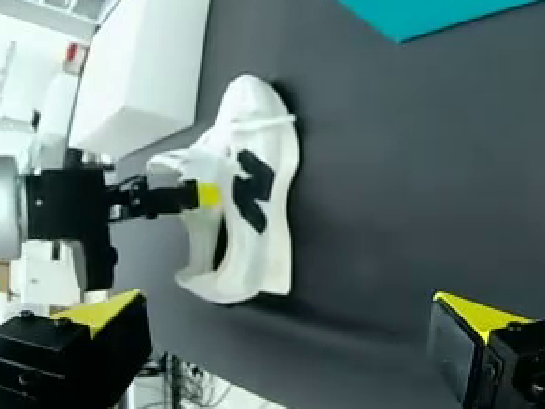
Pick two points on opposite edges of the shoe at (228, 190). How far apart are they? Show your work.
Real span ≈ 21.4 cm
Endpoints: (217, 117), (246, 298)
Span in the image = √((246 - 217)² + (298 - 117)²) = 183 px
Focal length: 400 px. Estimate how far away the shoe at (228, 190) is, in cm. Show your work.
Distance = focal length × real span / span in the image = 400 × 21.4 / 183 = 46.8 cm
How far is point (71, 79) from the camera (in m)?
1.687
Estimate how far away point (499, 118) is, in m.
0.308
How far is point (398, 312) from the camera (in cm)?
34.1
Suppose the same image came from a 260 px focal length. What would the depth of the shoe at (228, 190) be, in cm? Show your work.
Distance = focal length × real span / span in the image = 260 × 21.4 / 183 = 30.4 cm
